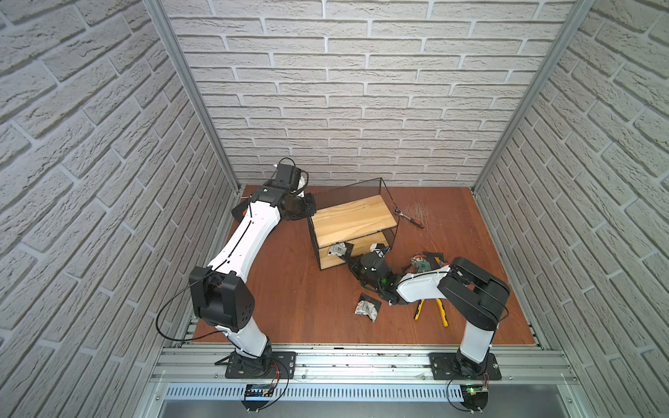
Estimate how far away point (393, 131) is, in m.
1.038
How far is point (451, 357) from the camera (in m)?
0.772
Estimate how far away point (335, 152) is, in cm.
111.9
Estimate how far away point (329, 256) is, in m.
0.972
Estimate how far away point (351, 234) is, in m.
0.865
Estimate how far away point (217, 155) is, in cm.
108.5
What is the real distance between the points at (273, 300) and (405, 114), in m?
0.849
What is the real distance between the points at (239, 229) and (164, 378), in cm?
59.1
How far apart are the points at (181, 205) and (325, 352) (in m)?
0.677
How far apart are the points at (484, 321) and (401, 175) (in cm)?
83.6
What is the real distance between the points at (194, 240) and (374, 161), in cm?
80.2
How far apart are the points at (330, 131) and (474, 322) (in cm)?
83.2
